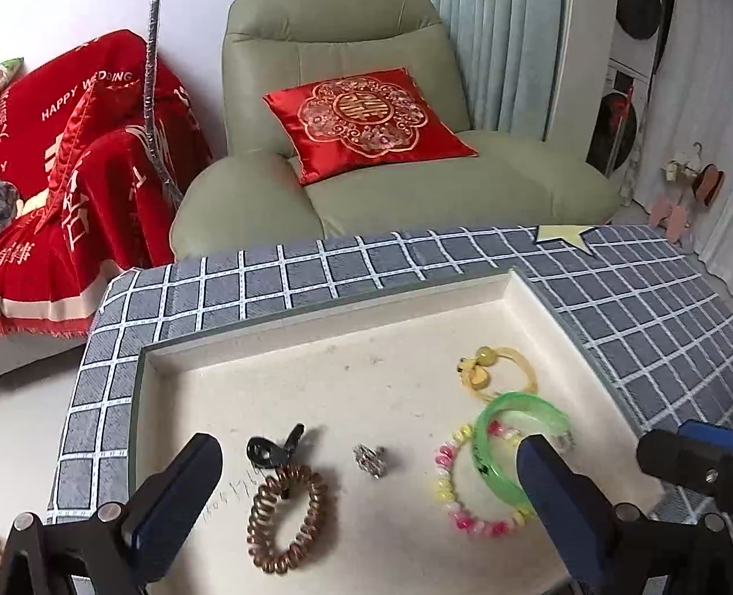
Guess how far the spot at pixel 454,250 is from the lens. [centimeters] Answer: 35
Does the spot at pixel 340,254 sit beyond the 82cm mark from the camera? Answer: no
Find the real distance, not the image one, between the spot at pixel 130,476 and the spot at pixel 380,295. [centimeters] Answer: 20
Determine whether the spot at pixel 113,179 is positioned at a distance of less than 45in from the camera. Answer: yes
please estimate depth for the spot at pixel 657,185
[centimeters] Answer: 161
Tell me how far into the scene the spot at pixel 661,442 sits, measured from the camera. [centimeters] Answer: 9
